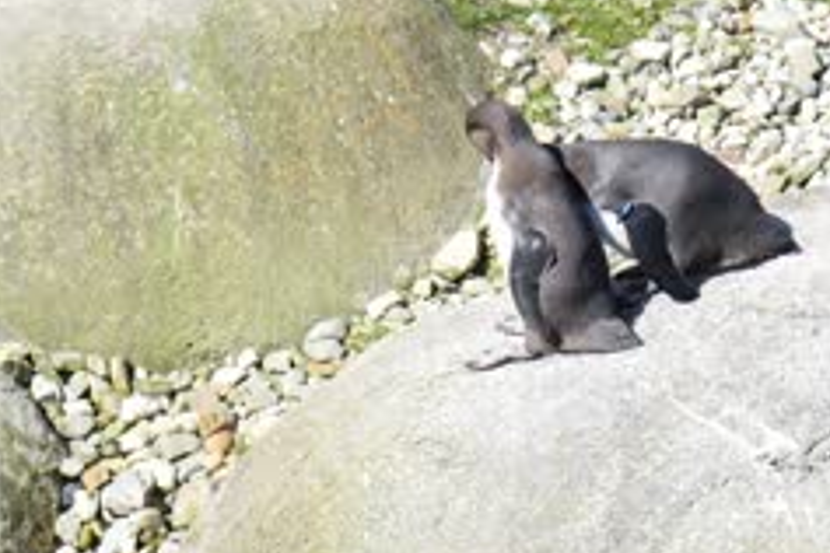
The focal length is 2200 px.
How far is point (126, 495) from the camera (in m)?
6.00
